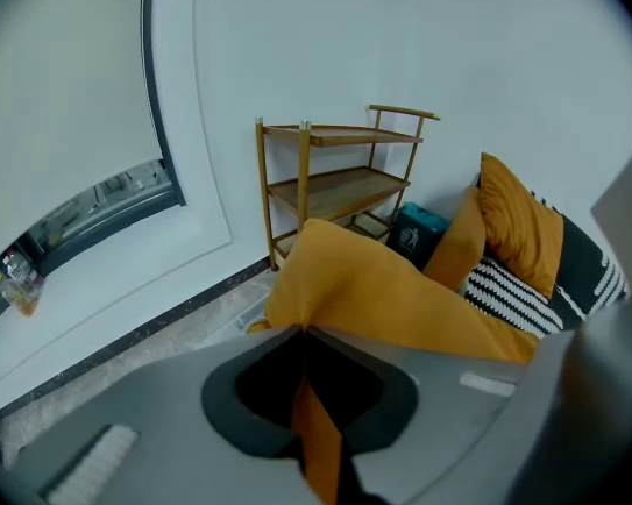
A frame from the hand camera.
> I'd like the distance from the camera to the dark bag at pixel 417,234.
87.5 cm.
> When you look at this photo, can you tell me which of the two, pixel 156,232 or the wooden shelf at pixel 338,179, is positioned farther away from the camera that took it?
The wooden shelf at pixel 338,179.
> Which is nearer in depth, pixel 177,169 or pixel 343,105?
Pixel 177,169.
> Range to pixel 169,114?
28.6 cm.
> I'd like the distance from the camera to pixel 381,210.
104.3 cm.
> What's the distance to pixel 437,175 from the camera position?
81.1 cm.
